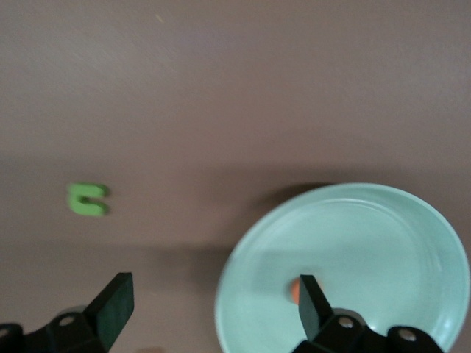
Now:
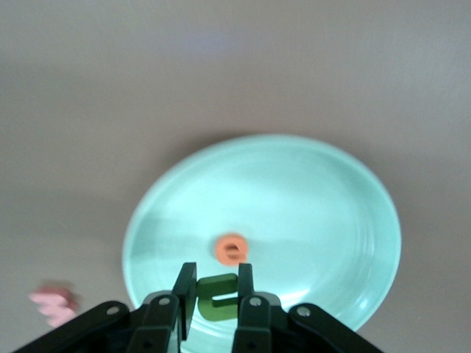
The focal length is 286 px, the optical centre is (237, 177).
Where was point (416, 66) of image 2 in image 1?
[441, 105]
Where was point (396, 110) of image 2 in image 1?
[432, 143]
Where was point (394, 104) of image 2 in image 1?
[429, 138]
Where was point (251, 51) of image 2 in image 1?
[301, 118]
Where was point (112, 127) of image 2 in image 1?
[195, 197]
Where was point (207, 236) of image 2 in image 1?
[284, 279]
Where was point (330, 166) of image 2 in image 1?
[385, 200]
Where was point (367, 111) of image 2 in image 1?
[407, 148]
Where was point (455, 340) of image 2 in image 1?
out of view
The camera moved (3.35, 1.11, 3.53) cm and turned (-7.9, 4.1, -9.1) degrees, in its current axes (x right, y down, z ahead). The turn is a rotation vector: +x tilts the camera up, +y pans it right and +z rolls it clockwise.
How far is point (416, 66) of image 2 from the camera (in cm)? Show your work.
In image 1: (441, 105)
Lens distortion: small
With the camera's turn undone = (441, 105) rotated by (7.9, -4.1, 9.1) degrees = (430, 98)
Shift in y = 98 - 66 = 32 px
Pixels from centre = 98 - 177 = -79 px
Depth = (focal length · move down - pixels from centre · move ahead) / shift = (286 · 1.11 - (-79) · 3.53) / 32 = (317.46 - (-278.87)) / 32 = 596.33 / 32 = 18.6 cm
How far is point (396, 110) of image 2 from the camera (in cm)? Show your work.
In image 1: (432, 143)
Lens distortion: small
With the camera's turn undone = (432, 143) rotated by (7.9, -4.1, 9.1) degrees = (412, 134)
Shift in y = 134 - 110 = 24 px
Pixels from centre = 134 - 177 = -43 px
Depth = (focal length · move down - pixels from centre · move ahead) / shift = (286 · 1.11 - (-43) · 3.53) / 24 = (317.46 - (-151.79)) / 24 = 469.25 / 24 = 19.6 cm
